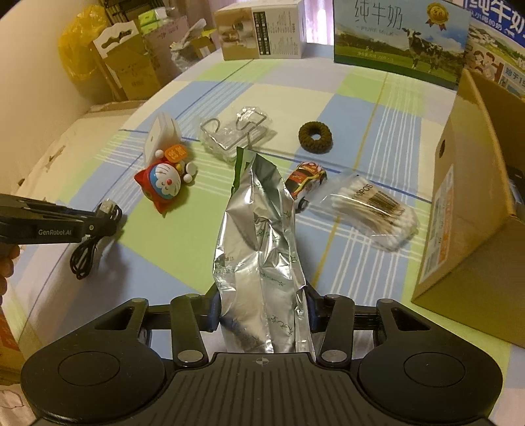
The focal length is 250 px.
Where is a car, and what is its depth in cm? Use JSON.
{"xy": [308, 175], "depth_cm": 22.6}
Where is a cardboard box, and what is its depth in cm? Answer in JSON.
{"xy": [467, 243], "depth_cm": 9.7}
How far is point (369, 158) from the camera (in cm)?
24.5
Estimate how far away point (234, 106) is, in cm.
33.4
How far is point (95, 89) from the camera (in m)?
0.973
